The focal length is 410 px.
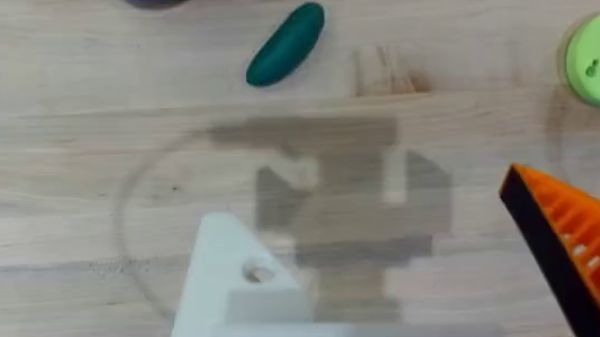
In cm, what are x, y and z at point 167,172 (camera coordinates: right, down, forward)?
(-12.8, 0.4, 40.2)

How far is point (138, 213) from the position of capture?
0.397 meters

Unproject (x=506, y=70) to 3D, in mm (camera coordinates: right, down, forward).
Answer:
(209, -100, 414)

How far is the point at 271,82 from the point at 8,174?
0.877 ft

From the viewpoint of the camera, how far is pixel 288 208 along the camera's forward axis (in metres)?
0.399

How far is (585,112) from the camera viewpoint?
41.0 cm

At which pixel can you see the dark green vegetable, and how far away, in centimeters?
(288, 44), 37.7 centimeters

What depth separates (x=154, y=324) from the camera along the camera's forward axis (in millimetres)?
387

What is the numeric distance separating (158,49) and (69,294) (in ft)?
0.822

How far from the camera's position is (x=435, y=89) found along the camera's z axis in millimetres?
412

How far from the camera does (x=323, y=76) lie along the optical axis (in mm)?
412

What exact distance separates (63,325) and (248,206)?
20.6 centimetres

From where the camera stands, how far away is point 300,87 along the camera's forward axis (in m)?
0.411

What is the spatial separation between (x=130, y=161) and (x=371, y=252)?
250mm

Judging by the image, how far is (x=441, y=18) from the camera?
16.47 inches
